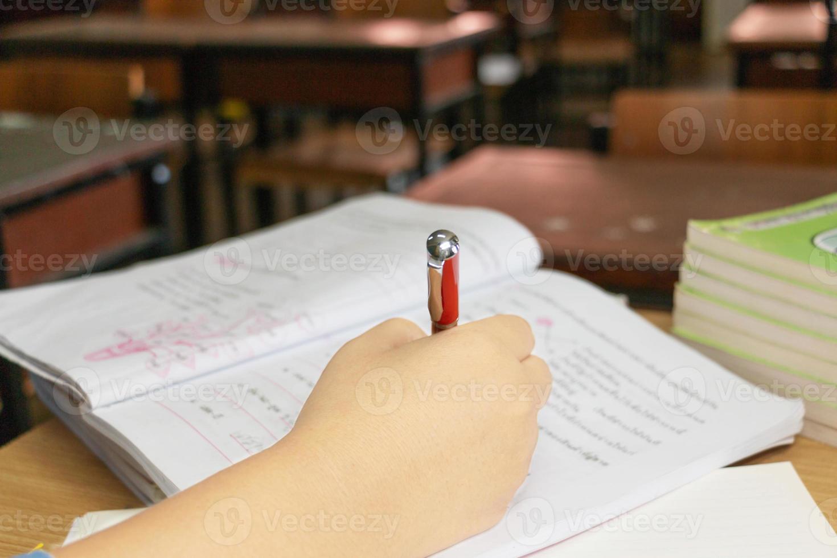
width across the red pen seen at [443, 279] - 0.5 in
